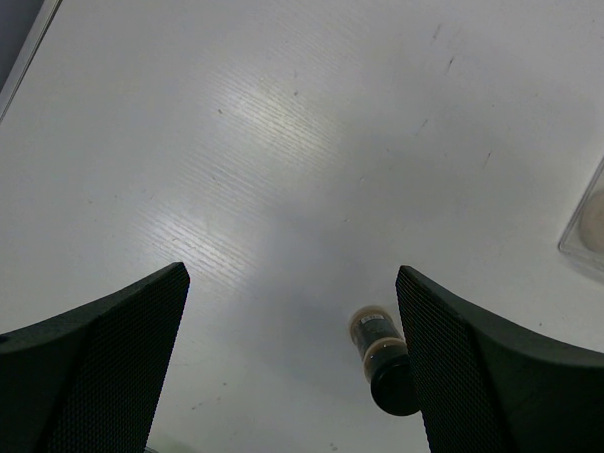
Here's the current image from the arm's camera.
depth at the point at (372, 200) (cm): 33.4
depth reading for the point at (511, 132) (cm): 33.1
estimated depth of the point at (541, 285) (cm): 34.8
the point at (296, 244) depth (cm): 33.7
the point at (248, 436) depth (cm): 35.8
the point at (468, 340) depth value (cm): 8.2
measured depth of the point at (281, 441) (cm): 36.0
